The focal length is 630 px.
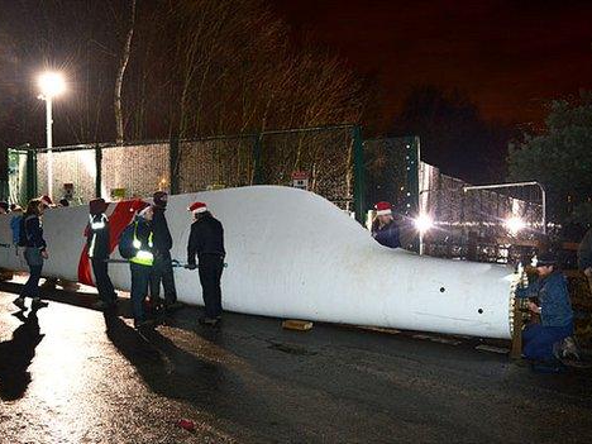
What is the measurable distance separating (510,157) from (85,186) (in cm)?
1008

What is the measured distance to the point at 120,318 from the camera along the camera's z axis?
377 inches

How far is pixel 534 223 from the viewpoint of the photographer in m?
11.6

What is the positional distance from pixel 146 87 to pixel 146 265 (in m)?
18.5

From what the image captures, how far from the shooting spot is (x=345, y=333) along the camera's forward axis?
869 cm

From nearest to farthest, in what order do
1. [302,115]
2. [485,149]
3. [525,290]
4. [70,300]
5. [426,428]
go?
[426,428] → [525,290] → [70,300] → [302,115] → [485,149]

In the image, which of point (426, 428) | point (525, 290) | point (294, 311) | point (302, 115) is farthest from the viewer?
point (302, 115)

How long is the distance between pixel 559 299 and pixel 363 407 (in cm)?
296

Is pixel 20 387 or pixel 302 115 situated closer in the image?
pixel 20 387

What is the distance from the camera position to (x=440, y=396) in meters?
5.86

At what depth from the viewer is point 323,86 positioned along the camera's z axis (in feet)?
104

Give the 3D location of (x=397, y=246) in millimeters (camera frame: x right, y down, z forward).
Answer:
(1528, 362, 9496)

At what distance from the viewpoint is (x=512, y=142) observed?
1417 cm

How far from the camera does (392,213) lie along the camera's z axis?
1109cm

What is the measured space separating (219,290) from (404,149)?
4548 mm

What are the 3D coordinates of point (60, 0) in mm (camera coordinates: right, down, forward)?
(-9739, -9141, 25401)

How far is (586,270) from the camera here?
8726 mm

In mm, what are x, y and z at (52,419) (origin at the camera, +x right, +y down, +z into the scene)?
(-1990, 1613, 5026)

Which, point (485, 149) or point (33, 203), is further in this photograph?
point (485, 149)

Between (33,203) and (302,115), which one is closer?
(33,203)

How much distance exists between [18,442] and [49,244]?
8.99m

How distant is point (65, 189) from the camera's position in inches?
631

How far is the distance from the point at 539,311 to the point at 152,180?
9.33m
